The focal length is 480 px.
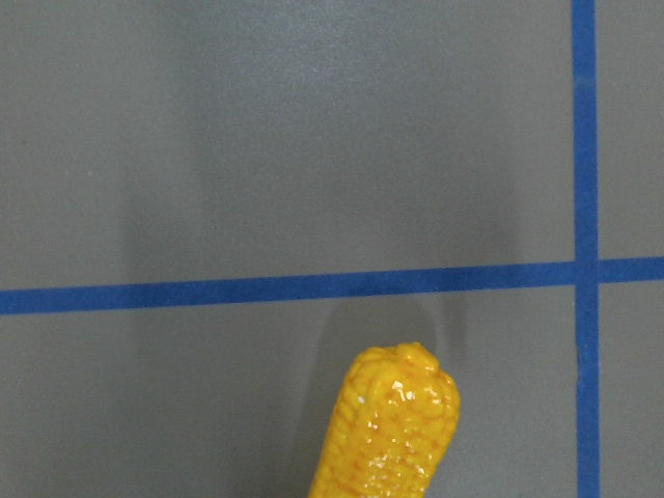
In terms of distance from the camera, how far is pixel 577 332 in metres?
0.20

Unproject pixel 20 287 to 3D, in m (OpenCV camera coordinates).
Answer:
(-0.125, 0.016, 0.191)

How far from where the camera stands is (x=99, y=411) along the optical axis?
196 mm

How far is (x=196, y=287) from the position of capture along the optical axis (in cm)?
19.5

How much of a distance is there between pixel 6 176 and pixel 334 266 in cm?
13.5

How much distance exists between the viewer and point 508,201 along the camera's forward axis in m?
0.20

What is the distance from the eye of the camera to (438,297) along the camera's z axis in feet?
0.66

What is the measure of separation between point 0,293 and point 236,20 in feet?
0.47

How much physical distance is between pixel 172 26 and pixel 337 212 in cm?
9.8

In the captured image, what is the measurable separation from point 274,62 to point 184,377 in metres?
0.13

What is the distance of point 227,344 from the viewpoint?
0.20 metres

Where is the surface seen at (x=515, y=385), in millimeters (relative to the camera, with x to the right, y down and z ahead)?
(78, 59, 204)

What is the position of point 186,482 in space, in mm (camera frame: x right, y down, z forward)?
(-61, 98, 199)

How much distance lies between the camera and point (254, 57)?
0.625ft

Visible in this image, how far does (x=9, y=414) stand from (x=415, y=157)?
196 millimetres

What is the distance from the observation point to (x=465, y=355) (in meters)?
0.20

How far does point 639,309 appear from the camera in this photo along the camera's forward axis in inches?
8.05

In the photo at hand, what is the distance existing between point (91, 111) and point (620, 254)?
22.5cm
